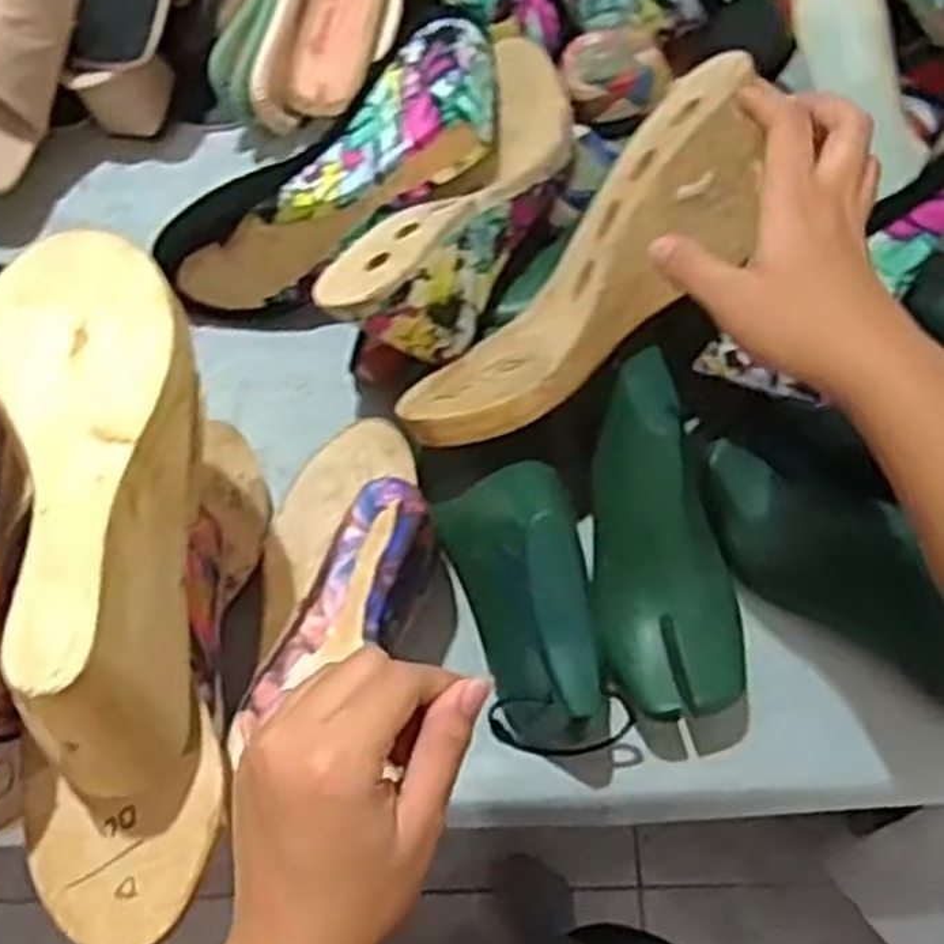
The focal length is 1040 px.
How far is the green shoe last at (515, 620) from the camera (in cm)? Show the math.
Endpoints: (489, 474), (588, 744)
Actual size ≈ 15.3 cm
Size in the image = √((588 − 489)² + (744 − 474)²) = 288 px
Depth = focal length × actual size / size in the image = 1040 × 15.3 / 288 = 55.2 cm
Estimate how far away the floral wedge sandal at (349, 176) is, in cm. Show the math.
Endpoints: (178, 294), (494, 48)
Actual size ≈ 23.2 cm
Size in the image = √((494 − 178)² + (294 − 48)²) = 400 px
Depth = focal length × actual size / size in the image = 1040 × 23.2 / 400 = 60.3 cm
